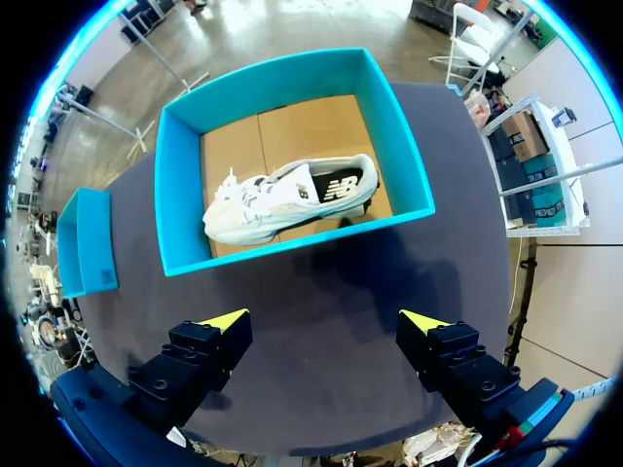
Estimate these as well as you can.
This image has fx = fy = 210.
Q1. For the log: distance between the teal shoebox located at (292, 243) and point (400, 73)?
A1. The straight-line distance between the teal shoebox located at (292, 243) and point (400, 73) is 172.3cm.

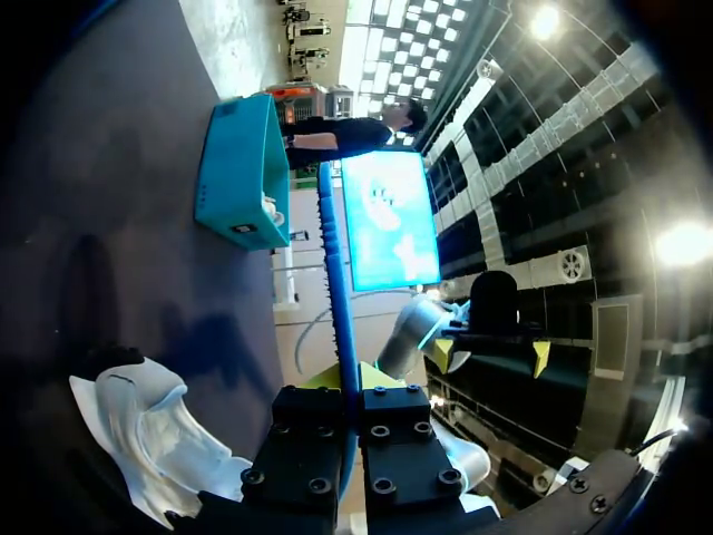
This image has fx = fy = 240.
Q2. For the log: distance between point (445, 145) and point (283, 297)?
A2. The straight-line distance between point (445, 145) and point (283, 297) is 676.3cm.

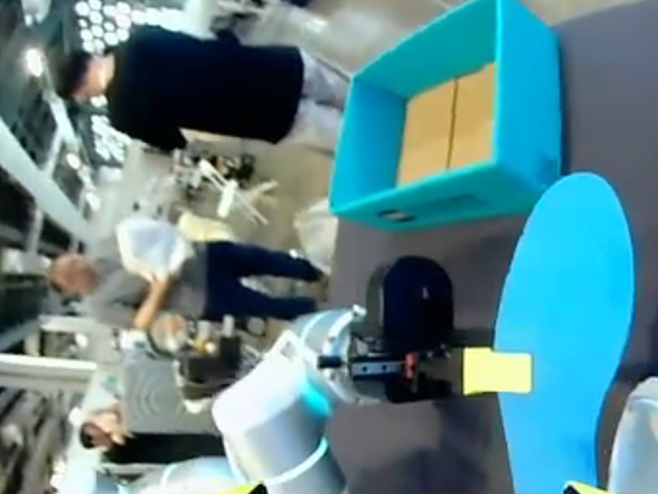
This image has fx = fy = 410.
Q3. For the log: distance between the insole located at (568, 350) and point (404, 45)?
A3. The straight-line distance between the insole located at (568, 350) and point (404, 45) is 60.4cm.

